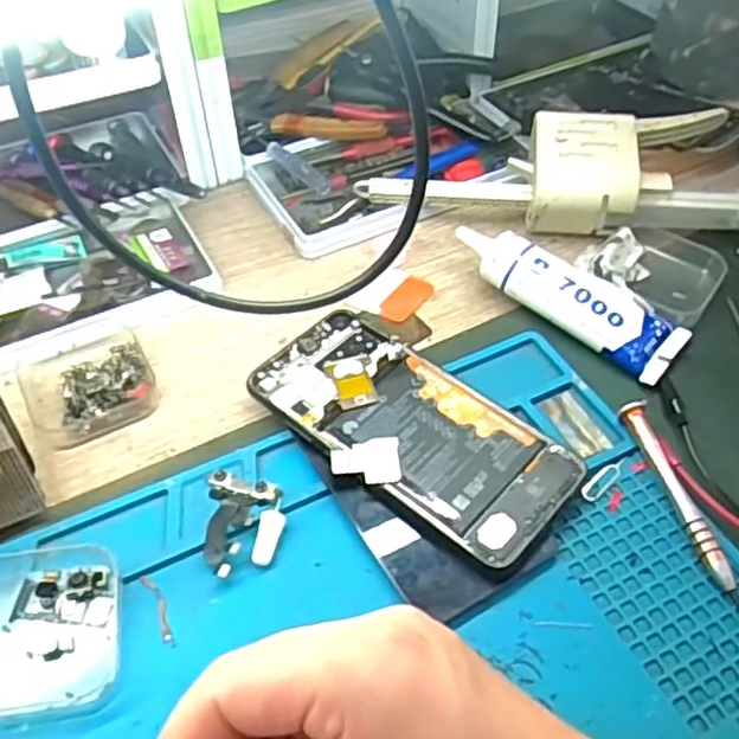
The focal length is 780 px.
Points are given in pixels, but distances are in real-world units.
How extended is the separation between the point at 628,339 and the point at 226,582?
0.238 meters

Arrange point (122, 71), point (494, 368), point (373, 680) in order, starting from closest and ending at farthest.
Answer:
1. point (373, 680)
2. point (494, 368)
3. point (122, 71)

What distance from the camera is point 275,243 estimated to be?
49.5 cm

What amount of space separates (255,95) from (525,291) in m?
0.260

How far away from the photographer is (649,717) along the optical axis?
295 millimetres

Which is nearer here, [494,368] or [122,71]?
[494,368]

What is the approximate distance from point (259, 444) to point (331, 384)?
4.6 centimetres

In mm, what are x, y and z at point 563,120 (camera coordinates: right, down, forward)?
(117, -151, 474)

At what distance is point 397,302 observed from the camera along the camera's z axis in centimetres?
45.3

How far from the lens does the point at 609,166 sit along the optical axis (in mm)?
453

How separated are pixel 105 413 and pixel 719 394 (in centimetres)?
31.4

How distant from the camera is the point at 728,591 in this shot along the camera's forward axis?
324mm

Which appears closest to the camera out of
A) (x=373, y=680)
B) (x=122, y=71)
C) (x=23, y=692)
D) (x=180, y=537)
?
(x=373, y=680)

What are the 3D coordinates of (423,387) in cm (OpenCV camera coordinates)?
(2.7, 0.9, 38.7)

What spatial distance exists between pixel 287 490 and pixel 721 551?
19.2 centimetres

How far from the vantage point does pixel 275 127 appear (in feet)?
1.763

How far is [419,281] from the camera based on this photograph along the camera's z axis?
468 millimetres

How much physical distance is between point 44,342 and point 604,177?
0.329 meters

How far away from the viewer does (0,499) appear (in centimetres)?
34.3

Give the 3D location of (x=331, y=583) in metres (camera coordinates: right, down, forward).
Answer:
(-0.016, 0.091, 0.333)

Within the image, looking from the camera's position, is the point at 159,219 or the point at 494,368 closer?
the point at 494,368

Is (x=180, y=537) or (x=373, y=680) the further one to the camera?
(x=180, y=537)

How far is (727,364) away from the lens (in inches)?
16.43
